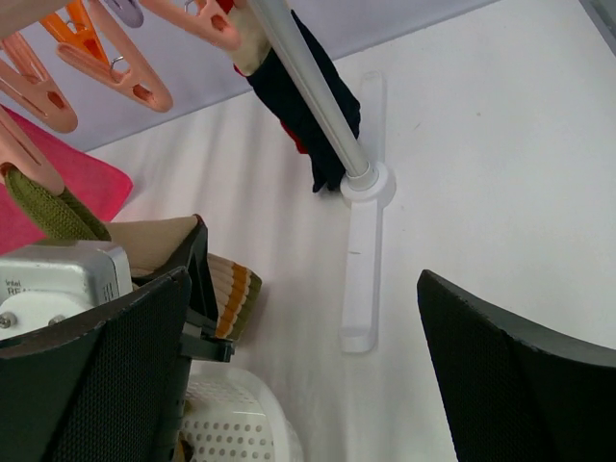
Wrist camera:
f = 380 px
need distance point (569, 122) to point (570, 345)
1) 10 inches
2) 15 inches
2) 15 inches
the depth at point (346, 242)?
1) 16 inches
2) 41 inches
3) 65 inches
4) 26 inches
1) 16 inches
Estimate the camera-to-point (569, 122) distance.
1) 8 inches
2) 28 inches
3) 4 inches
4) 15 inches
4) 15 inches
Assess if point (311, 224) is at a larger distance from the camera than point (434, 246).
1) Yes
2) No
1) Yes
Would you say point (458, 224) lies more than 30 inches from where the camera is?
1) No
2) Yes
1) No
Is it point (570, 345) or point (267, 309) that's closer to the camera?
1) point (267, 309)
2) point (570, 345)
2) point (570, 345)
